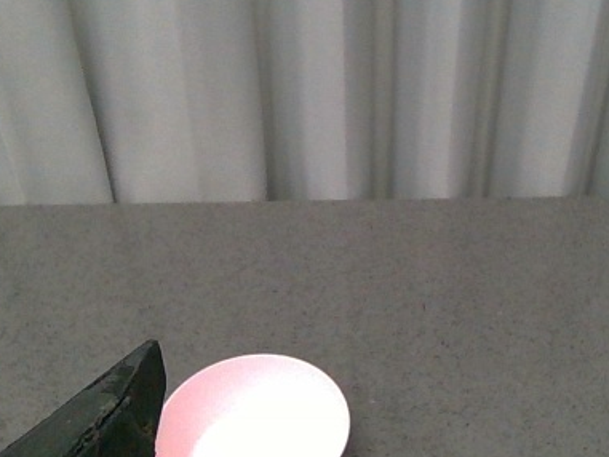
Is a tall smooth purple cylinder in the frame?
no
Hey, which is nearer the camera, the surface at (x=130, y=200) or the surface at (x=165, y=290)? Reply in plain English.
The surface at (x=165, y=290) is nearer the lens.
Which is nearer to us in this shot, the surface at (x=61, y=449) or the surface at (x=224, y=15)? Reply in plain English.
The surface at (x=61, y=449) is nearer the lens.
